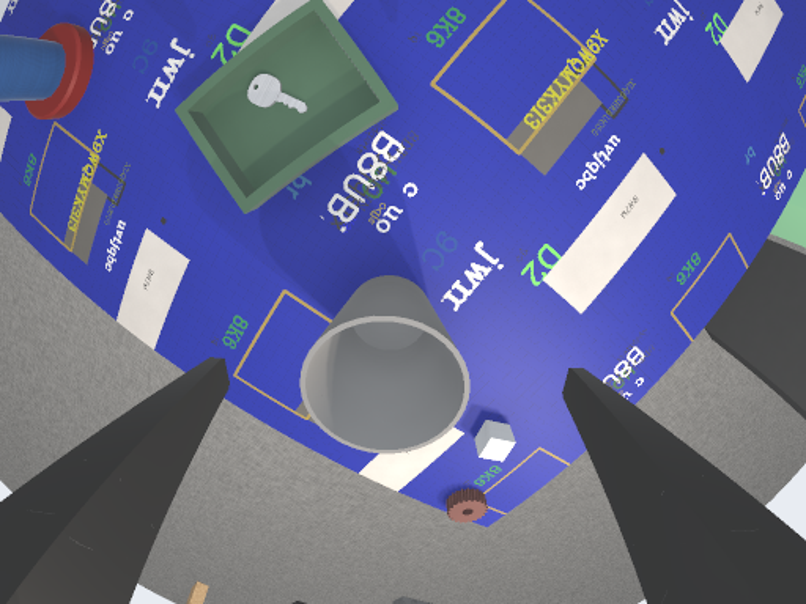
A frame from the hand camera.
how do i move the hand so it points straight at the gear at column 466, row 505, left/right and up/down
1: right: 7 centimetres and down: 27 centimetres
2: right: 7 centimetres and up: 27 centimetres
3: left: 7 centimetres and up: 27 centimetres
4: left: 7 centimetres and down: 27 centimetres
Answer: 1
sideways move needed to align with the cup at column 386, row 371?
Answer: Left: 1 centimetre.
What tool-frame translation puts the tip on the tray at column 280, row 129?
1: right: 8 centimetres, up: 9 centimetres and forward: 17 centimetres
2: left: 8 centimetres, down: 9 centimetres and forward: 17 centimetres
3: right: 8 centimetres, down: 9 centimetres and forward: 17 centimetres
4: left: 8 centimetres, up: 9 centimetres and forward: 17 centimetres
Answer: 4
